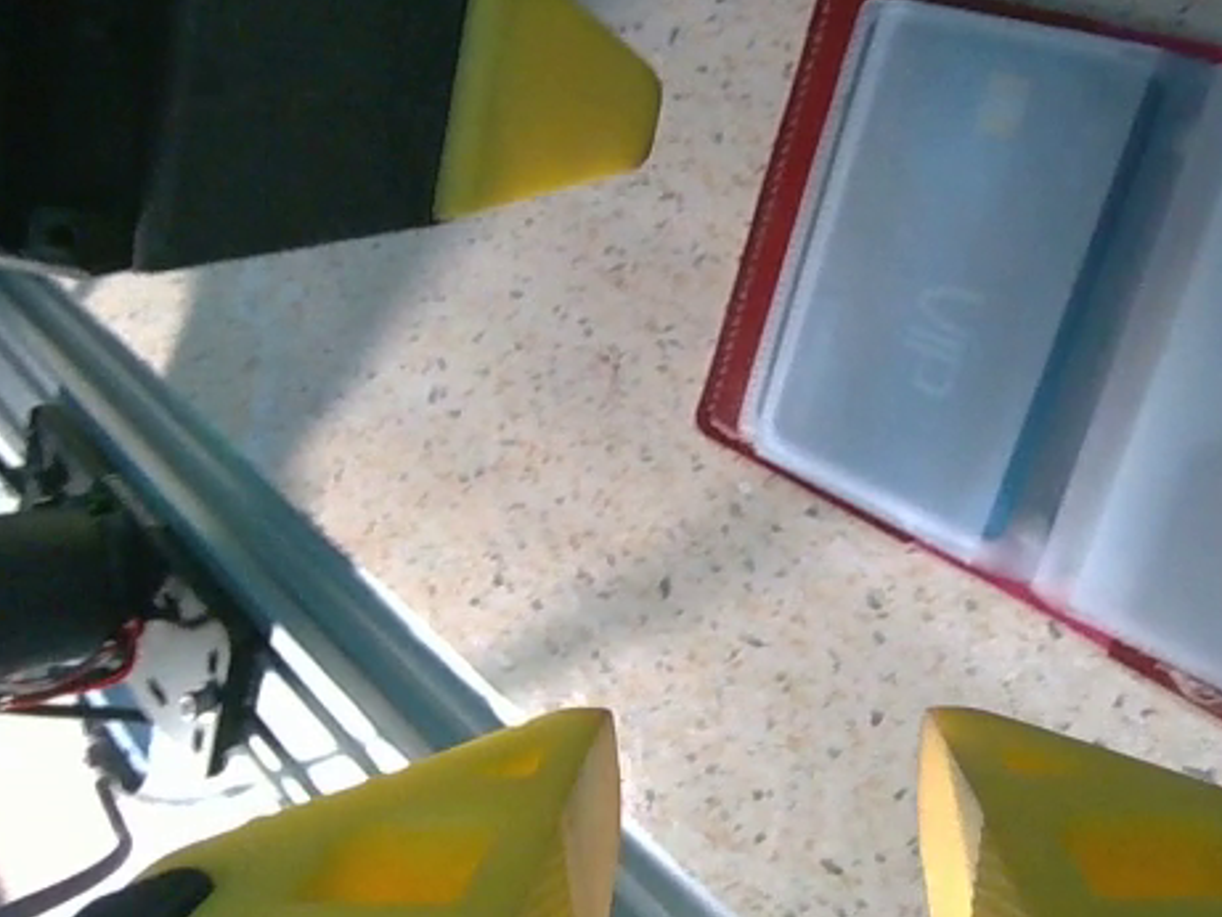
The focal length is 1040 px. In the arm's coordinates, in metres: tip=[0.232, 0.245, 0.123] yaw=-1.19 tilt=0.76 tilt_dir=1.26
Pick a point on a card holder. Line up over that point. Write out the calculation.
Card holder: pixel (1204, 340)
Where the gripper would land: (1126, 574)
Gap right in the picture ≈ 0.012 m
Gap up in the picture ≈ 0.039 m
Picture right, in the arm's axes = (cos(yaw), sin(yaw)) = (cos(-1.19), sin(-1.19)) = (0.372, -0.928)
Picture up, in the arm's axes = (-sin(yaw), cos(yaw)) = (0.928, 0.372)
Move = gap right × picture right + gap up × picture up = 0.012 × (0.372, -0.928) + 0.039 × (0.928, 0.372) = (0.041, 0.003) m
Target = tip + move = (0.232, 0.245) + (0.041, 0.003) = (0.273, 0.248) m
Distance to move = √(0.041² + 0.003²) = 0.041 m
Lined up to begin with (within 0.02 m)? 0.041 ≥ 0.02, so no
